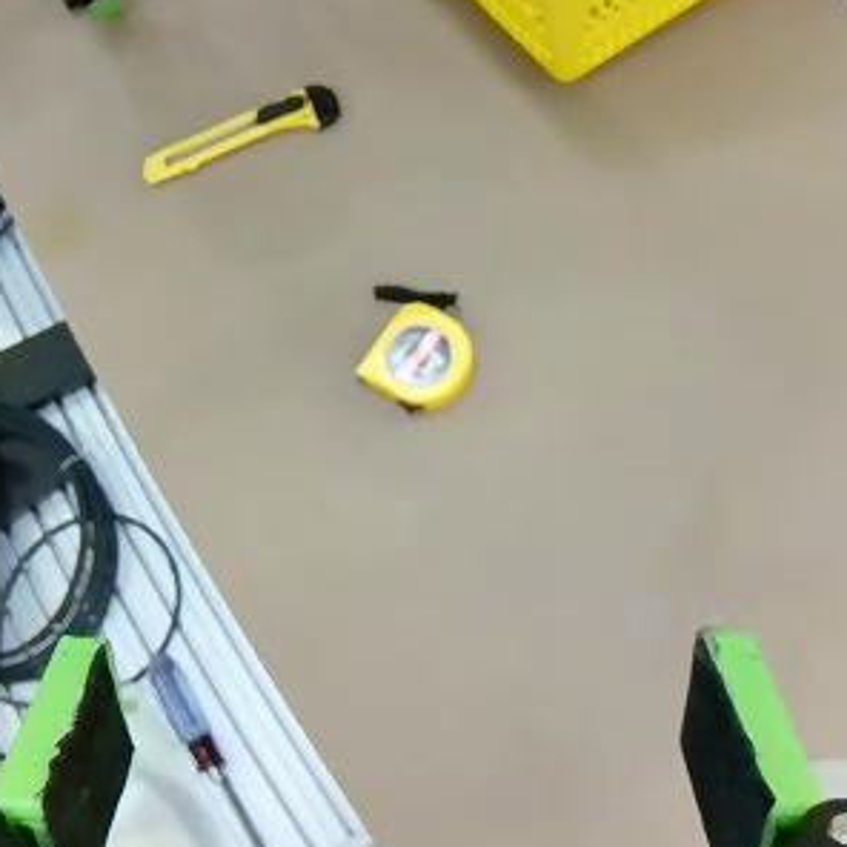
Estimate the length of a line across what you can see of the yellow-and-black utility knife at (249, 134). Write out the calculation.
Physical size ≈ 14.4 cm
Edge pixels: (144, 178), (335, 100)
Size in the image = sqrt((335 - 144)^2 + (178 - 100)^2) = 206 px
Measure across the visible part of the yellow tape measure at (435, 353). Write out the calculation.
Physical size ≈ 5.9 cm
Edge pixels: (377, 343), (473, 360)
Size in the image = sqrt((473 - 377)^2 + (360 - 343)^2) = 97 px
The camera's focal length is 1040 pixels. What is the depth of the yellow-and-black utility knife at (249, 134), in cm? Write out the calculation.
Distance = focal length * physical size / size in the image = 1040 * 14.4 / 206 = 72.7 cm
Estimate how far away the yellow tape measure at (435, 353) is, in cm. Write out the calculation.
Distance = focal length * physical size / size in the image = 1040 * 5.9 / 97 = 63.3 cm
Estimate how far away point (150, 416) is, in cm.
65.3
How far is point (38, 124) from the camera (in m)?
0.753
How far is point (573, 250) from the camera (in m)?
0.651
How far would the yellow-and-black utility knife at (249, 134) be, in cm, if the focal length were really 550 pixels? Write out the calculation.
Distance = focal length * physical size / size in the image = 550 * 14.4 / 206 = 38.4 cm
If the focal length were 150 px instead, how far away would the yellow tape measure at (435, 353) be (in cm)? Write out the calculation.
Distance = focal length * physical size / size in the image = 150 * 5.9 / 97 = 9.1 cm
